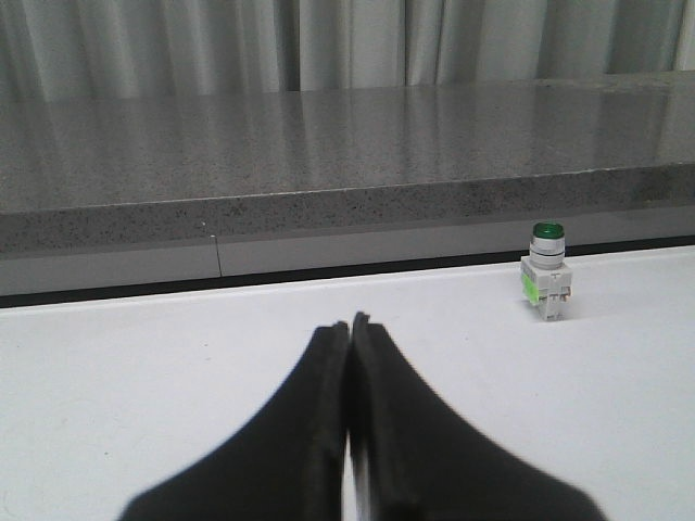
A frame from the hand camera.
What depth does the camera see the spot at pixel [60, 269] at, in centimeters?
Approx. 50.6 centimeters

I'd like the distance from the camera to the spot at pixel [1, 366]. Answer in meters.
Approx. 0.428 meters

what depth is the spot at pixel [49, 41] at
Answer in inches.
Approx. 39.9 inches

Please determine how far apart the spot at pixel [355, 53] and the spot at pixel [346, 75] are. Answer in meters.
Approx. 0.049 meters

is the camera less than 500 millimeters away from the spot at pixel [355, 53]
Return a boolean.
False

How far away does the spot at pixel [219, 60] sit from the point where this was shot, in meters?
Approx. 1.060 meters

